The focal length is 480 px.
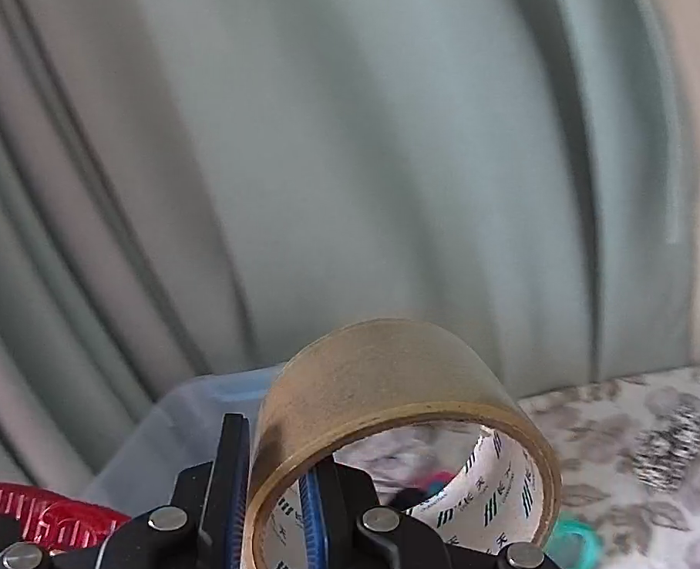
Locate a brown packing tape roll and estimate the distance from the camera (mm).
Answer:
[405,384], 103 mm

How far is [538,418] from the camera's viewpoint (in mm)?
488

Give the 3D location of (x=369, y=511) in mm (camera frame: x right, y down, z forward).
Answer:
(5, 42, 82)

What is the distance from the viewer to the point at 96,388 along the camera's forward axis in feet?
1.48

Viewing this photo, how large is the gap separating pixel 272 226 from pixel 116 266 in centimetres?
20.0

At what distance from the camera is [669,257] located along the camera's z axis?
0.39 meters

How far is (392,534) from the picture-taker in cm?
7.5

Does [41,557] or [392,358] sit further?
[392,358]

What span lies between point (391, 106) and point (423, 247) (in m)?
0.14

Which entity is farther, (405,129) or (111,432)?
(111,432)

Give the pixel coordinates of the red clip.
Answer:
(43, 519)

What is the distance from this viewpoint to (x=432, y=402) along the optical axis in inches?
3.75

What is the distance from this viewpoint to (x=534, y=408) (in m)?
0.49

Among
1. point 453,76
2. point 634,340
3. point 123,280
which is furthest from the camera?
point 123,280

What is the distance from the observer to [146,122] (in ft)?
1.43

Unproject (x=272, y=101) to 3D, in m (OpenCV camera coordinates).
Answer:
(-0.063, -0.161, 0.389)

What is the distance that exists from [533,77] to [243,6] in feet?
0.80

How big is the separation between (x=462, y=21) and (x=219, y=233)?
327 mm

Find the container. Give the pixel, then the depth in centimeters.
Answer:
(174, 430), 50.0 centimeters

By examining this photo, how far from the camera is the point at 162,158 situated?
1.493ft
